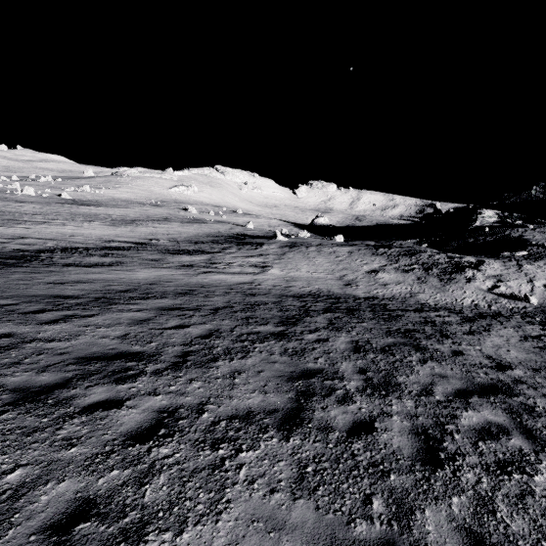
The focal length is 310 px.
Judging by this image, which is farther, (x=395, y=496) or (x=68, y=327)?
(x=68, y=327)

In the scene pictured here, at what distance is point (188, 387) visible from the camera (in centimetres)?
584

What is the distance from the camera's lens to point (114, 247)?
23.7 meters

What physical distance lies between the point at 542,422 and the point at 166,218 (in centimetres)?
4972

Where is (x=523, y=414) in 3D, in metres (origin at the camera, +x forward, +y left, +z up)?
(6.09, -4.91, -2.78)

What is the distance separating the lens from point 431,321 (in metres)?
12.9

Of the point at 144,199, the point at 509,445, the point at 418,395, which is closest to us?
the point at 509,445

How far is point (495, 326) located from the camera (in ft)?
44.7

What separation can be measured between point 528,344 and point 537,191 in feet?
212

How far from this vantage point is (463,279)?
2182 cm

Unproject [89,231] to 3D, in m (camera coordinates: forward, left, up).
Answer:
(29.94, 17.36, 3.94)

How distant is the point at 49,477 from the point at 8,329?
5691 millimetres

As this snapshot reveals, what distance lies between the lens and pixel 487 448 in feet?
16.1

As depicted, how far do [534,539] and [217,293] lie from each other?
478 inches

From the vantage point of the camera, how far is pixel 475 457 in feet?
15.3

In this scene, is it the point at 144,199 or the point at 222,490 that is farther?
the point at 144,199

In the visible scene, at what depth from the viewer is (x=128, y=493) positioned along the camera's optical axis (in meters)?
3.50

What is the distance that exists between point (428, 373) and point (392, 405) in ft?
7.32

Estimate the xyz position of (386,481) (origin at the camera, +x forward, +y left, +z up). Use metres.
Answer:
(4.04, -1.45, -2.69)

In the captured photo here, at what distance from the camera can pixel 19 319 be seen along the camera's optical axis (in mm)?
8392

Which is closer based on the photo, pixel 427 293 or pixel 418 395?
pixel 418 395

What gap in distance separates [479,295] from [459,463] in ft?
58.1

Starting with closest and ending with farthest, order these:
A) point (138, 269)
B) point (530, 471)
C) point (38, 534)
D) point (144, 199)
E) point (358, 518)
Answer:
1. point (38, 534)
2. point (358, 518)
3. point (530, 471)
4. point (138, 269)
5. point (144, 199)
